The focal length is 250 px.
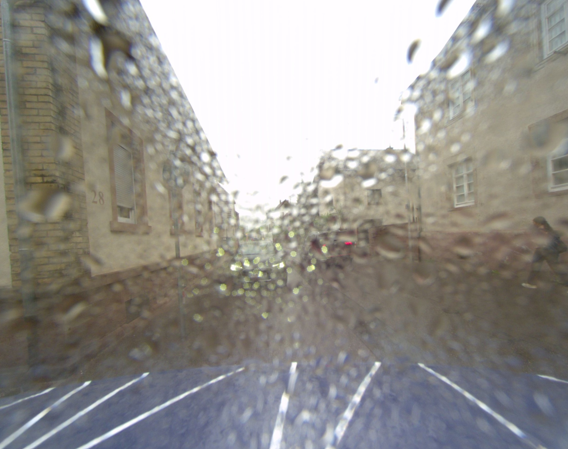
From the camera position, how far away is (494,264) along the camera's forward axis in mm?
6566

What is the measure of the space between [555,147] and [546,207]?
146 cm

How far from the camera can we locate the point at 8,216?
2867 millimetres

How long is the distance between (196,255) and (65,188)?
21.5 feet

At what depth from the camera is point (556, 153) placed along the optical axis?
217 inches

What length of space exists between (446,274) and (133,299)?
28.2 feet

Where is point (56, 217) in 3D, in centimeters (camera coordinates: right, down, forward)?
(-275, -7, 315)

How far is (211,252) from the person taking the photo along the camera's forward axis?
492 inches

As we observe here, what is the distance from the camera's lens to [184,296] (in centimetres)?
744

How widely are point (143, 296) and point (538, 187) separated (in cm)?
907

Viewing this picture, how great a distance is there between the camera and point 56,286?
9.94ft

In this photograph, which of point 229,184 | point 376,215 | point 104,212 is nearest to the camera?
point 104,212

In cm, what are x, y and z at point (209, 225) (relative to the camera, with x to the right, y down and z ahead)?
(-395, 11, 1361)

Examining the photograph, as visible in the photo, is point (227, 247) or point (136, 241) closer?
point (136, 241)

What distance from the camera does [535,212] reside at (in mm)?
5533

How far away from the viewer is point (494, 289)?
18.8 feet

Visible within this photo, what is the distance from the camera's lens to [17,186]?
2991mm

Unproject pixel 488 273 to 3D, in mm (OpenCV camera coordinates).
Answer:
(5853, 1393, 6707)

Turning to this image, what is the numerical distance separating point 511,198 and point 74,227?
9.04 metres

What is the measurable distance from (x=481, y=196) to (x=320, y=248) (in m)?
5.46

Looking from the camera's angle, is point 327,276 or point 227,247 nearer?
point 327,276

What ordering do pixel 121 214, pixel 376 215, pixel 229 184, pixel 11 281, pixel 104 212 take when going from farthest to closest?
pixel 376 215 > pixel 229 184 > pixel 121 214 > pixel 104 212 > pixel 11 281
